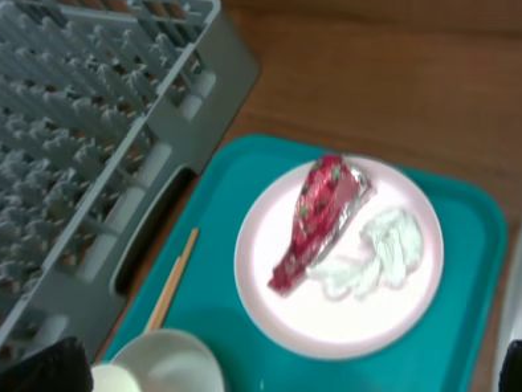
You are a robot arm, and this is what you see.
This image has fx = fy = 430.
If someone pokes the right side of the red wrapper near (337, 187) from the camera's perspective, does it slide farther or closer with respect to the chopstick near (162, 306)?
closer
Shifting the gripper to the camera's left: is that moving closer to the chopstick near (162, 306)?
yes
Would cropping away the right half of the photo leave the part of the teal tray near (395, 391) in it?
no
